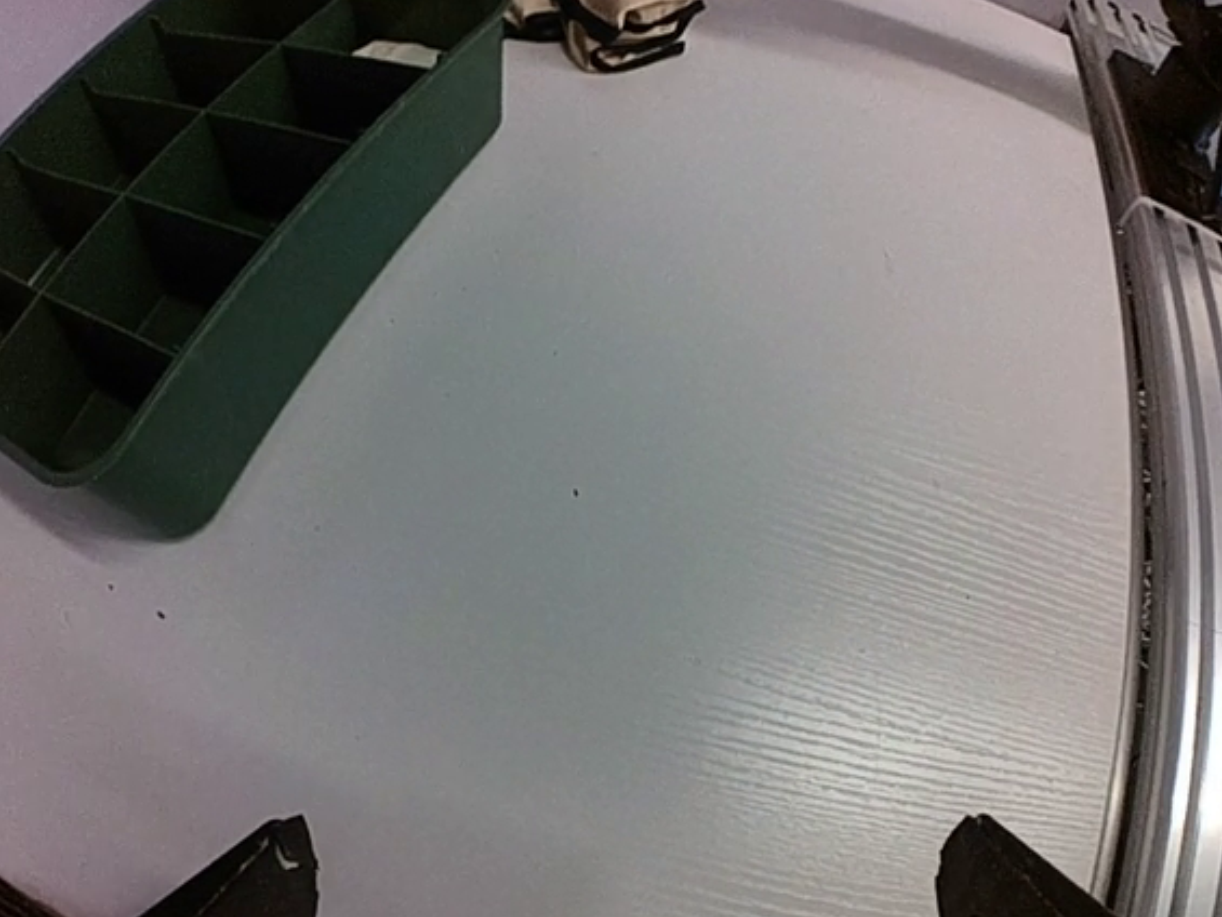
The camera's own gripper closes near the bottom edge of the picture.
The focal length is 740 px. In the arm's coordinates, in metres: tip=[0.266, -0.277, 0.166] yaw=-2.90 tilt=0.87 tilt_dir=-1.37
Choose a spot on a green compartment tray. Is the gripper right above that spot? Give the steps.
Green compartment tray: pixel (176, 228)
Where the gripper would land: (604, 838)
Offset right in the image ≈ -0.195 m
Offset up in the image ≈ 0.225 m
Image right, in the arm's axes = (cos(yaw), sin(yaw)) = (cos(-2.90), sin(-2.90)) = (-0.971, -0.239)
Image up, in the arm's axes = (-sin(yaw), cos(yaw)) = (0.239, -0.971)
Move = offset right · image right + offset up · image up = -0.195 · (-0.971, -0.239) + 0.225 · (0.239, -0.971) = (0.243, -0.172) m
Goal = tip + move = (0.266, -0.277) + (0.243, -0.172) = (0.509, -0.449) m
Length of the move = √(0.243² + (-0.172)²) = 0.298 m
Lined up (within 0.02 m)? 0.298 ≥ 0.02, so no
